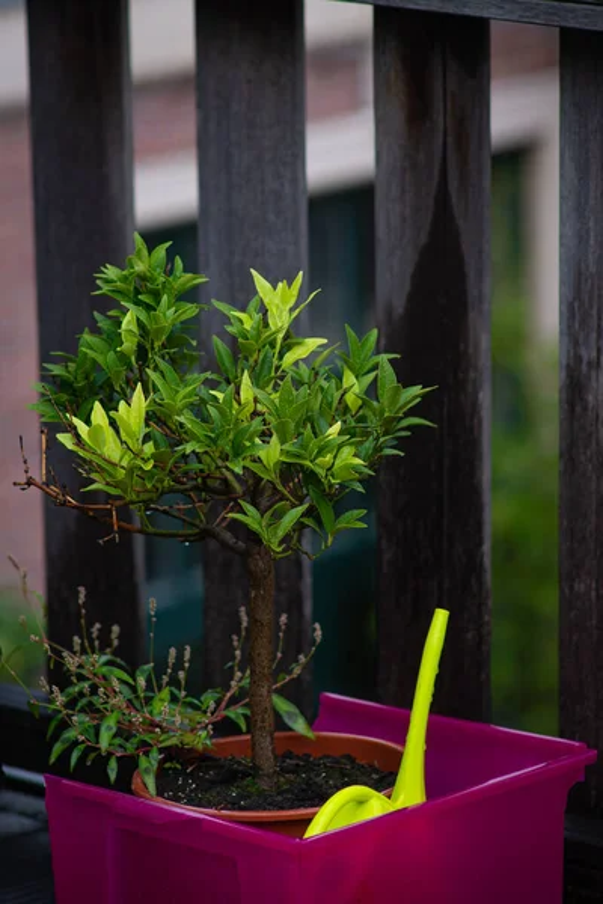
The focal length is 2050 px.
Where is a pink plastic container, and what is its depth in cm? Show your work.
Pixel: (355, 862)
Endpoints: (56, 862), (563, 808)
Size in pixels = sqrt((563 - 56)**2 + (862 - 808)**2) = 510 px
Real size ~ 39.5 cm
Depth = focal length * real size / size in pixels = 2050 * 39.5 / 510 = 158.8 cm
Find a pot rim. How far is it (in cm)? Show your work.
Pixel: (261, 815)
Endpoints: (134, 794), (403, 749)
Size in pixels = sqrt((403 - 134)**2 + (794 - 749)**2) = 273 px
Real size ~ 21.7 cm
Depth = focal length * real size / size in pixels = 2050 * 21.7 / 273 = 162.9 cm
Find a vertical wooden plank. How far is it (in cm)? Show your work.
Pixel: (436, 345)
Endpoints: (424, 14), (448, 713)
Size in pixels = sqrt((448 - 424)**2 + (713 - 14)**2) = 699 px
Real size ~ 63.3 cm
Depth = focal length * real size / size in pixels = 2050 * 63.3 / 699 = 185.6 cm
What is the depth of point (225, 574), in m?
1.971
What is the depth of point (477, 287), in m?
1.836
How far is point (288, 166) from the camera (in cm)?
191.1
